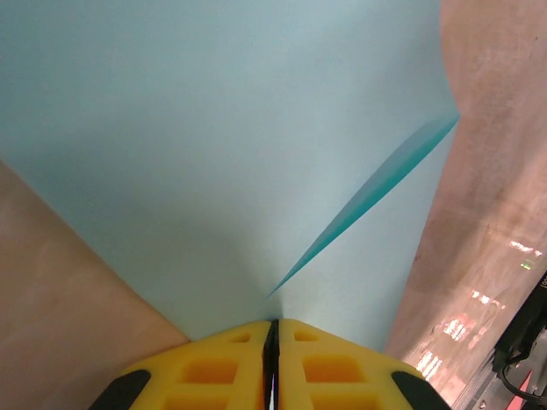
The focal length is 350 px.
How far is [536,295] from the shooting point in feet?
1.084

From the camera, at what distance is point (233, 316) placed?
0.264ft

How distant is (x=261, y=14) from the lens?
2.38 inches

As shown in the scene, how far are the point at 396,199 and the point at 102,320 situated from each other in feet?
0.285

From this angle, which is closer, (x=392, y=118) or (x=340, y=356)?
(x=340, y=356)

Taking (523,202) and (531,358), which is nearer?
(523,202)

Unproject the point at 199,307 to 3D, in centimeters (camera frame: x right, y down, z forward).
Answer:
(-1.6, 2.2, 7.3)

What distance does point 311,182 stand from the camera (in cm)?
8.1

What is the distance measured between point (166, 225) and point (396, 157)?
2.73 inches

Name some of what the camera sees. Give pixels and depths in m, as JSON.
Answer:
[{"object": "sheet", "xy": [211, 144], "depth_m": 0.063}]

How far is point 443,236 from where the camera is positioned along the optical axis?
146mm

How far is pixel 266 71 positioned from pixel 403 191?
0.065 metres

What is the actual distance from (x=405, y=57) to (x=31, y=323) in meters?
0.099

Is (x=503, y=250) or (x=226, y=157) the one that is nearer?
(x=226, y=157)

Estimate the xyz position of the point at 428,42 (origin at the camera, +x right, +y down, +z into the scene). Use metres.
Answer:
(0.042, -0.044, 0.094)

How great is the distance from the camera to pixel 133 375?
61mm

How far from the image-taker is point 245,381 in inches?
2.37

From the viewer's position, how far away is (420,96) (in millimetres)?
99
